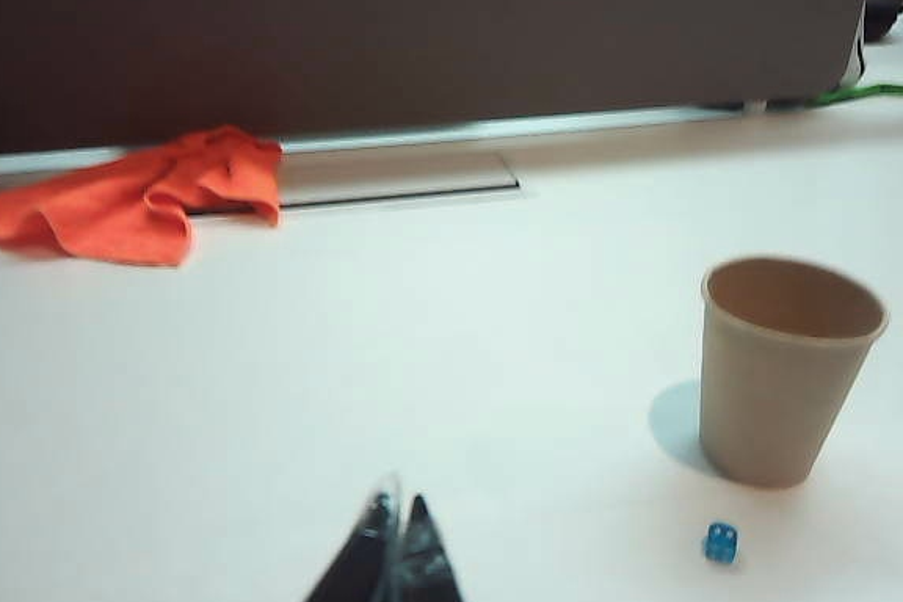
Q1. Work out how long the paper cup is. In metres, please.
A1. approximately 0.109 metres

